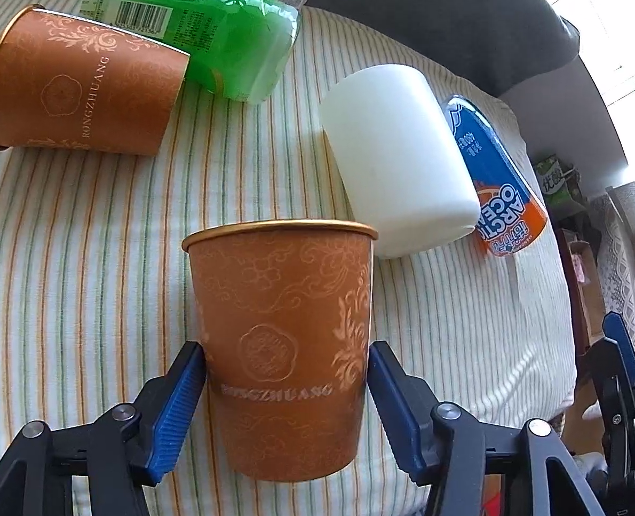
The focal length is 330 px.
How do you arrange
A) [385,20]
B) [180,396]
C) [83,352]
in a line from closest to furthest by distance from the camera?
[180,396] → [83,352] → [385,20]

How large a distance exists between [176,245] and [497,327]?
0.831 ft

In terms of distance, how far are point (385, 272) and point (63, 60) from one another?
0.199 meters

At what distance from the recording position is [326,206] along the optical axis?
0.630 feet

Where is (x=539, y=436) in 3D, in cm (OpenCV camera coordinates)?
(5.9, 4.5, 6.2)

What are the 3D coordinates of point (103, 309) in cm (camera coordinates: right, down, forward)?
(-9.0, 2.2, 11.7)

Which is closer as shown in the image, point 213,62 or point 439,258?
point 213,62

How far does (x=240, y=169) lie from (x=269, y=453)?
0.139 meters

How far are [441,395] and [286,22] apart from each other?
24.0 cm

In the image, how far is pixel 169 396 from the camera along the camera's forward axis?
0.256 feet

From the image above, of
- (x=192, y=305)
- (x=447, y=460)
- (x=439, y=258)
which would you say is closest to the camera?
(x=447, y=460)

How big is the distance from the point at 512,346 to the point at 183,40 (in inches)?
13.16

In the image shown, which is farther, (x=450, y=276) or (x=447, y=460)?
(x=450, y=276)

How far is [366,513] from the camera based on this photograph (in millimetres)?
146

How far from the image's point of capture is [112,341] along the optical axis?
4.53 inches

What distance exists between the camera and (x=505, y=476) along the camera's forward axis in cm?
6.4

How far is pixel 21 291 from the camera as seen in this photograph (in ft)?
0.320

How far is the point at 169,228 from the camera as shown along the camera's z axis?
0.466 feet

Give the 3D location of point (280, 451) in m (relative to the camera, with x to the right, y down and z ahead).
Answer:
(-0.010, 0.061, 0.090)

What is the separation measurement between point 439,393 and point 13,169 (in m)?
0.283

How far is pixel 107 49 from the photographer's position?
0.089m

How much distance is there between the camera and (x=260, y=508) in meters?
0.122
